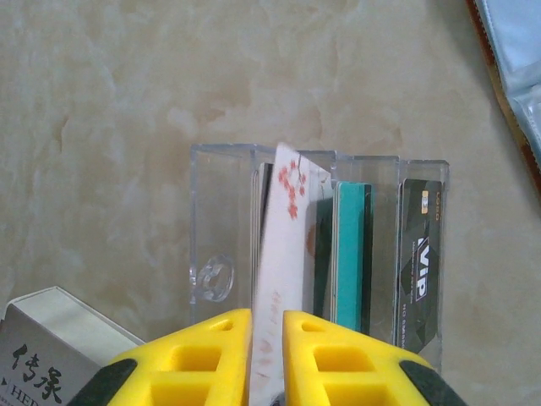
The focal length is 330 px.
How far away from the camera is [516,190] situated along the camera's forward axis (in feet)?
0.56

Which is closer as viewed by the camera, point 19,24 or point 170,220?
point 170,220

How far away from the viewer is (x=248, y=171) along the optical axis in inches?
8.32

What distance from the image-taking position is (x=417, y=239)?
0.15 m

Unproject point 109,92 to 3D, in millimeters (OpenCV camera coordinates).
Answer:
(-112, -82, 238)

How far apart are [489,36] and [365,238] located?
0.385ft

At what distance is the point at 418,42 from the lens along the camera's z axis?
0.18 metres

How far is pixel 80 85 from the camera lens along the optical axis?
24.5 centimetres

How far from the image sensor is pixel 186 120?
22.2cm

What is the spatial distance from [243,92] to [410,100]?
9.9cm

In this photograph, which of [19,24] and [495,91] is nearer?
[495,91]

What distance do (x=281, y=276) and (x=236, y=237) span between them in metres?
0.11

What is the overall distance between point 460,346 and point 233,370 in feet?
0.57

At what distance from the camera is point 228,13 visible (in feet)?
0.69

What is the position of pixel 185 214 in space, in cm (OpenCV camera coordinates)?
(-5.4, 0.6, 22.6)

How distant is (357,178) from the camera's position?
193 millimetres

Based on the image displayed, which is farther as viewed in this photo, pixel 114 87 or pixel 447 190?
pixel 114 87
